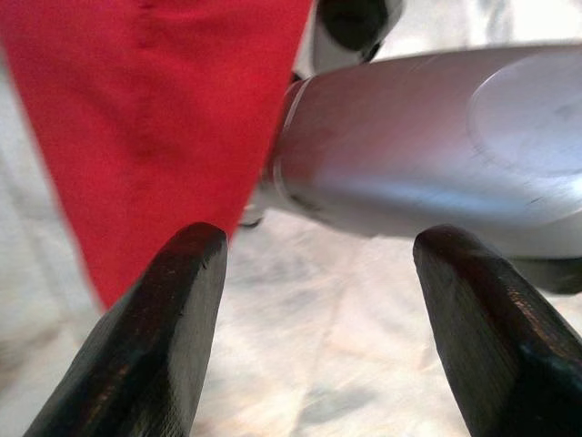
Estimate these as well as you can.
**Question:** Nearer to camera: the surface at (328, 295), or the surface at (21, 173)? Tell me briefly.
**Answer:** the surface at (21, 173)

**Question:** Nearer to camera: the surface at (384, 203), or the surface at (548, 177)? Tell me briefly.
**Answer:** the surface at (548, 177)

**Question:** Nearer to camera: the surface at (277, 374), or the surface at (285, 198)? Tell me briefly.
**Answer:** the surface at (285, 198)

